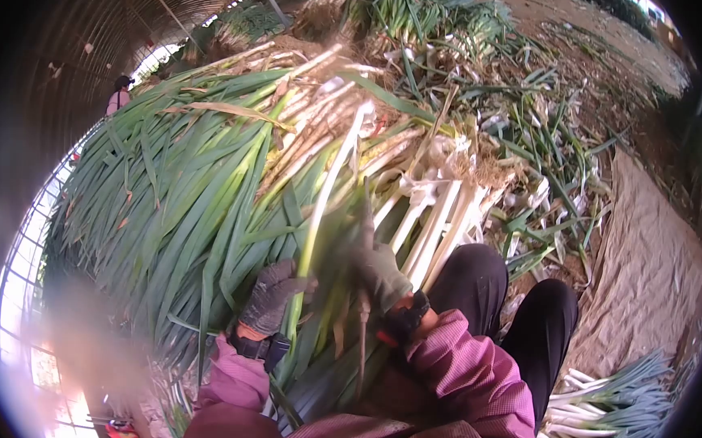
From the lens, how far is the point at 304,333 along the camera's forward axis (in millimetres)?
447

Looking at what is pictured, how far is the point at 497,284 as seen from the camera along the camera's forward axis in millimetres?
367

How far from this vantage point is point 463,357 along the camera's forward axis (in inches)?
10.46

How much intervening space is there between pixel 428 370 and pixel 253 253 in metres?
0.364

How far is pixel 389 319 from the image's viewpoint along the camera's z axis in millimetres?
332

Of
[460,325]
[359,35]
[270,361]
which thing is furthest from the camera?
[359,35]

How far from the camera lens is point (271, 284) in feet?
1.132

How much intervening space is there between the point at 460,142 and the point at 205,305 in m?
0.638

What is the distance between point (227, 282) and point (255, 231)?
0.382 ft

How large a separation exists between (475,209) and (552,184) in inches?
23.26

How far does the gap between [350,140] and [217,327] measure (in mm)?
430

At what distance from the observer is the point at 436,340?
0.275m

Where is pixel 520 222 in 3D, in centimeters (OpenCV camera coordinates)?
(57.3, 1.1, 69.5)

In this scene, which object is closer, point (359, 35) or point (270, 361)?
point (270, 361)

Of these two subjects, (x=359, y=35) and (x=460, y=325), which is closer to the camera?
(x=460, y=325)

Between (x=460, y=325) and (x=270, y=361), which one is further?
(x=270, y=361)

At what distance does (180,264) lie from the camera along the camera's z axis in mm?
405

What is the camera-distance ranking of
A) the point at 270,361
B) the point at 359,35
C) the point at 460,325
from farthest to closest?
1. the point at 359,35
2. the point at 270,361
3. the point at 460,325

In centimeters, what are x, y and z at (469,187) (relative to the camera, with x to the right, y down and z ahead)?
(23.8, -6.4, 45.7)

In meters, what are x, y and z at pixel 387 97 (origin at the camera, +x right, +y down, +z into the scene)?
(0.092, -0.307, 0.570)

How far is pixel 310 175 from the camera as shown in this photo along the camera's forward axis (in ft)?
1.606

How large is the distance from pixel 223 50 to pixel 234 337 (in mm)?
4349

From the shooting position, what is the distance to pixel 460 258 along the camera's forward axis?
1.342 feet
